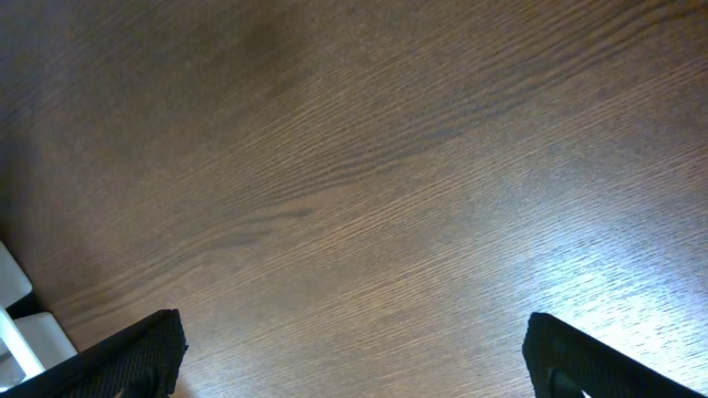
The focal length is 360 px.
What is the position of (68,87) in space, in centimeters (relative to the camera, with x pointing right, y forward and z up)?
(-23.1, 29.0, 9.0)

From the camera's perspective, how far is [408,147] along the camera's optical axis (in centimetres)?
25.2

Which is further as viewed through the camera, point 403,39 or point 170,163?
point 170,163

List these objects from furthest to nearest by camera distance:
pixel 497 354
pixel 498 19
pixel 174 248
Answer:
pixel 174 248 → pixel 497 354 → pixel 498 19

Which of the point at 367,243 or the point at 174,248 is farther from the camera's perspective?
the point at 174,248

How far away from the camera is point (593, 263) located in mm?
244

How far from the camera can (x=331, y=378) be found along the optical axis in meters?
0.295

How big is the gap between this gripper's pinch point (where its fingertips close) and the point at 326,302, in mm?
196

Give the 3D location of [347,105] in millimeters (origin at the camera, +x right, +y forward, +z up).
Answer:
(-2, 254, 65)

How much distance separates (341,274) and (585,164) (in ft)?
0.612

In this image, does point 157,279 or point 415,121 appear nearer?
point 415,121

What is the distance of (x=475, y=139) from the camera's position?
0.800 ft

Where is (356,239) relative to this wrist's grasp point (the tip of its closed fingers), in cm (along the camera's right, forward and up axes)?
(0.5, 17.6, 0.3)

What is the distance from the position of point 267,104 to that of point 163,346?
0.681 feet

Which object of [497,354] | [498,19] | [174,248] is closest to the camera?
[498,19]

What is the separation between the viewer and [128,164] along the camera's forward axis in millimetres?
292

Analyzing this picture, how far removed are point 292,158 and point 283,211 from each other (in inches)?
1.64

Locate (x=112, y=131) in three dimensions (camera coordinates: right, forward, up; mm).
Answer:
(-194, 290, 54)

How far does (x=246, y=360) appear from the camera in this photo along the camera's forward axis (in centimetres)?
30.6

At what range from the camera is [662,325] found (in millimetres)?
244

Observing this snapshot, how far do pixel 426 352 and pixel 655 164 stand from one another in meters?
0.202

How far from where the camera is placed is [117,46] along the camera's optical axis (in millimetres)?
276

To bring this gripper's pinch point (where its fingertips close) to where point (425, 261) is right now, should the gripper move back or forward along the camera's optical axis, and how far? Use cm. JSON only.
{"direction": "forward", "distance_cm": 16.9}

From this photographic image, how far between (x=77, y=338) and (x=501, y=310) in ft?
1.237

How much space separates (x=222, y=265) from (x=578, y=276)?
26.7 centimetres

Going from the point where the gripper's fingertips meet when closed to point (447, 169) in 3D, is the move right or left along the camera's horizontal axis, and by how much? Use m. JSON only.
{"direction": "right", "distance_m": 0.068}

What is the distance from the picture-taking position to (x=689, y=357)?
0.244 m
